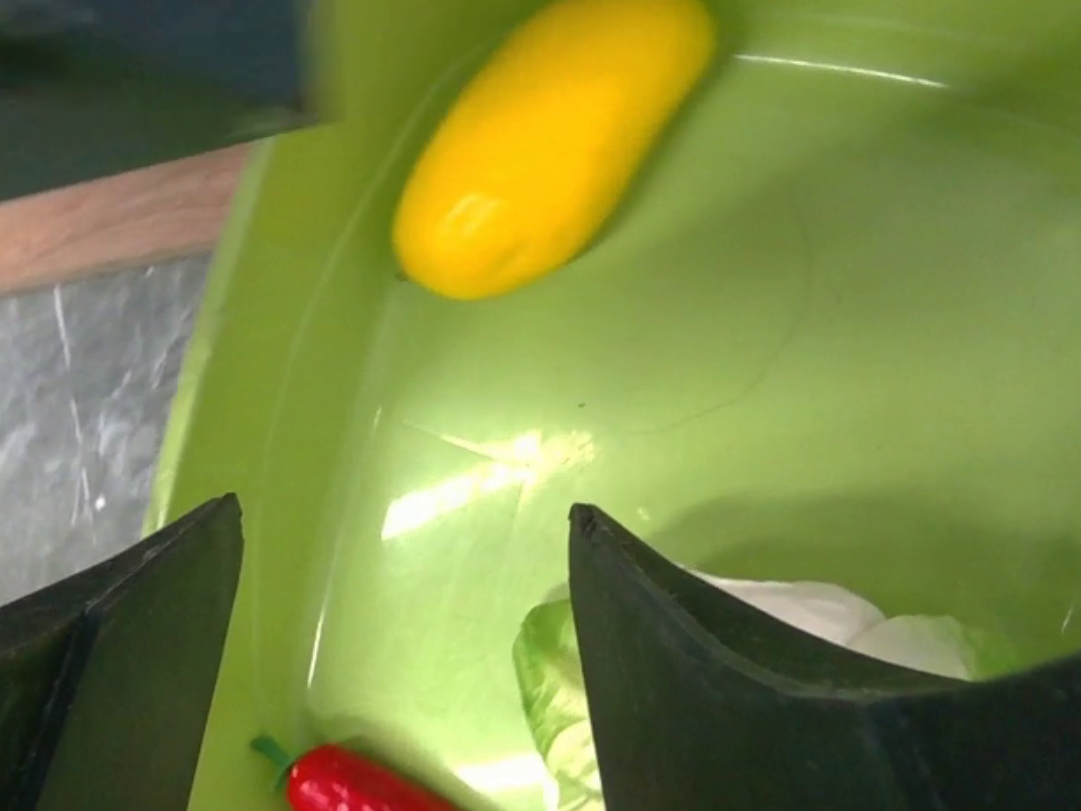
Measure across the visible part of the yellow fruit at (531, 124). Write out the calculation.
Physical span ~ 6.0 cm
Edges: (467, 82), (626, 186)
Apparent span = sqrt((626 - 467)**2 + (186 - 82)**2) = 190 px
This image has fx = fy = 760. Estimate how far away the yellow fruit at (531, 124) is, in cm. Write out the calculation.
Depth = focal length * physical span / apparent span = 760 * 6.0 / 190 = 24.0 cm
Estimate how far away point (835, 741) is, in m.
0.050
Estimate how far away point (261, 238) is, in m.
0.247
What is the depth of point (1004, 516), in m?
0.215
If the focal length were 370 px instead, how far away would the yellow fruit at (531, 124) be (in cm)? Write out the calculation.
Depth = focal length * physical span / apparent span = 370 * 6.0 / 190 = 11.7 cm
